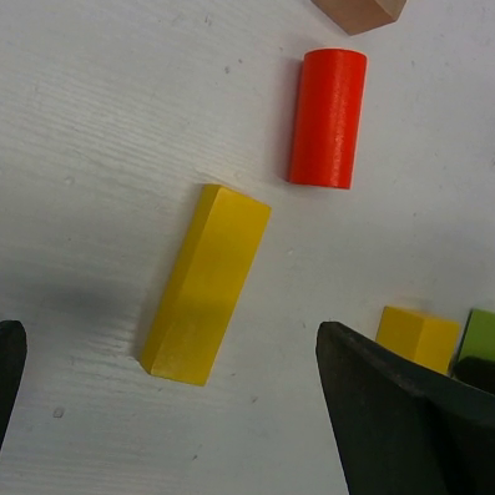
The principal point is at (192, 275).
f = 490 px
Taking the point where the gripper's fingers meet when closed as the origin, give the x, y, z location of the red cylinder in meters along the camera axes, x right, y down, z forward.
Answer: (0.061, -0.100, 0.033)
